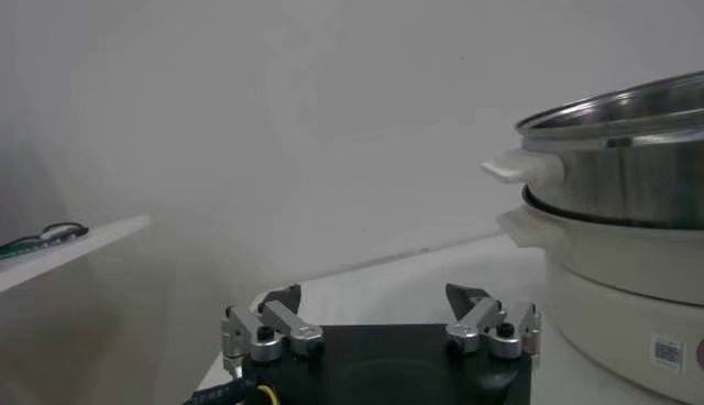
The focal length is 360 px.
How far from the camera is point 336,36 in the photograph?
605 millimetres

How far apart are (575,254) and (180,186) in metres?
0.637

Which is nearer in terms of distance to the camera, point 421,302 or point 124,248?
point 421,302

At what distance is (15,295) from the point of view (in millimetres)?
735

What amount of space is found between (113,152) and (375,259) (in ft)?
1.723

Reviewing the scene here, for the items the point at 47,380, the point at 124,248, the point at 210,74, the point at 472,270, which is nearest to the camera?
the point at 472,270

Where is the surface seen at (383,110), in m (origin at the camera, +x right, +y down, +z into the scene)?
(0.048, -0.166, 0.629)

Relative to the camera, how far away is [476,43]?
59.9 cm

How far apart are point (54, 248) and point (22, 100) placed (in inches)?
14.14

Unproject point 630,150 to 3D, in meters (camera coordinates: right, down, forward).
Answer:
(0.177, -0.036, 0.230)

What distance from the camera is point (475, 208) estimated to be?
663 mm

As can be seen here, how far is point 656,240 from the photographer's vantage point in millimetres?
236

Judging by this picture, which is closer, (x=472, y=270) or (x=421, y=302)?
(x=421, y=302)

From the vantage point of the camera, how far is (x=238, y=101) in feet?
2.079

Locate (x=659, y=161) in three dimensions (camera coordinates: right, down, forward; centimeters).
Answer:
(18.7, -2.7, 21.9)

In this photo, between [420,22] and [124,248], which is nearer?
[420,22]

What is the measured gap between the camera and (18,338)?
760 millimetres

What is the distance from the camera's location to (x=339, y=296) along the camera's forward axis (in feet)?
1.959

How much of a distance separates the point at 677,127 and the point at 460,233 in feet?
1.562

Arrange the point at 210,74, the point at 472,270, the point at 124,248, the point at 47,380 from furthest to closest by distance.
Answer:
the point at 47,380, the point at 124,248, the point at 210,74, the point at 472,270

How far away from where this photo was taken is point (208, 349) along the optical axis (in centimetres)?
75.1

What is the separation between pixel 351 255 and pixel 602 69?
53.8 centimetres

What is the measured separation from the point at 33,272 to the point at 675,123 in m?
0.587
